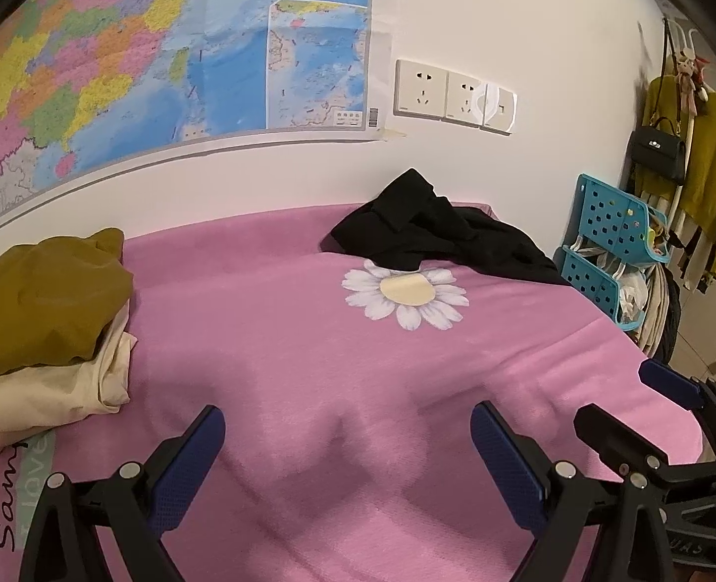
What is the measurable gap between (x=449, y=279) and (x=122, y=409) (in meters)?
0.341

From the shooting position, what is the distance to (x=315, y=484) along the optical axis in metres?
0.145

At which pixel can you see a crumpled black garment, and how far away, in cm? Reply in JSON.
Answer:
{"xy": [437, 230], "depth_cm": 35.2}

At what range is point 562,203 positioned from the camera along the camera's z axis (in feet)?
1.784

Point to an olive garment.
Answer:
(33, 302)

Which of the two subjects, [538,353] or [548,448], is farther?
[538,353]

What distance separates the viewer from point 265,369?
21.3cm

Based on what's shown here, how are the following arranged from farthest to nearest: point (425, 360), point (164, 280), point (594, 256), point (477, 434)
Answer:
point (594, 256), point (164, 280), point (425, 360), point (477, 434)

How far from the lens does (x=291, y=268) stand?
1.096 feet

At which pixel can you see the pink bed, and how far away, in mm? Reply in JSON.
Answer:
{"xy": [296, 356], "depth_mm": 227}

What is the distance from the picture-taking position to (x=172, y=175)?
0.858ft

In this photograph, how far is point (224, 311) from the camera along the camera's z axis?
0.878 ft

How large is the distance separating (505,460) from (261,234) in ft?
1.069

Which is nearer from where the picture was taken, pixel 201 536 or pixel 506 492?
pixel 506 492

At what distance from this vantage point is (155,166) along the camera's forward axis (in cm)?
24.9

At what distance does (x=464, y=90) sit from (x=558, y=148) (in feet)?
0.905

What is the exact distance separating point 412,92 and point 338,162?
0.425 ft

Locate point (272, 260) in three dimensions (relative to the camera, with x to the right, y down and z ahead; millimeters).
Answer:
(-99, -37, 346)

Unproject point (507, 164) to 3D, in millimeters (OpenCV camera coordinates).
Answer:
(245, -212, 431)

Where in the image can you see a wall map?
(147, 64)

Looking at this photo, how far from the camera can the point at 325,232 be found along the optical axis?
0.368m

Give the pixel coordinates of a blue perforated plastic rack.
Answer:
(608, 247)

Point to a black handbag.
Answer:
(657, 151)
